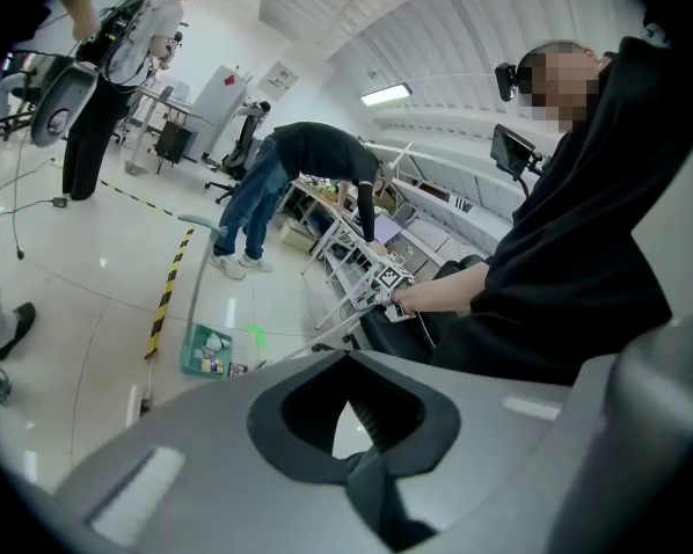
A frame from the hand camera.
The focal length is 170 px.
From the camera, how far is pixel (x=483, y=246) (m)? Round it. 1.4 metres.
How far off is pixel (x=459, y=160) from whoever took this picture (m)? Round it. 2.0 metres.
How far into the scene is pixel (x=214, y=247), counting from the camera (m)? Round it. 1.0 metres.
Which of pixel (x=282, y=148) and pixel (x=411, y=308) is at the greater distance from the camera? Pixel (x=282, y=148).
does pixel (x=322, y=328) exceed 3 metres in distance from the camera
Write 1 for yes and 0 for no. 0
